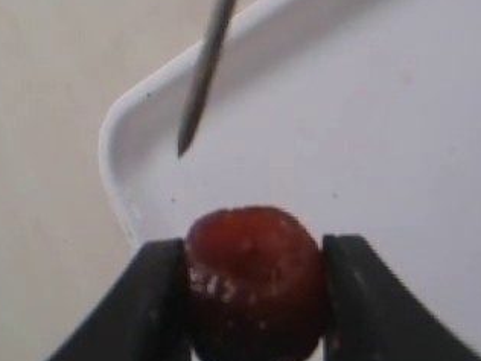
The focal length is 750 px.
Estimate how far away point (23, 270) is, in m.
0.340
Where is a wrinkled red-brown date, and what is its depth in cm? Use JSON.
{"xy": [256, 273], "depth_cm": 10.5}
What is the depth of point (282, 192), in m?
0.247
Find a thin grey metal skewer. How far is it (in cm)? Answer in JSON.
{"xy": [222, 17], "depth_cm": 24.7}
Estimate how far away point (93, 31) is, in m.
0.287
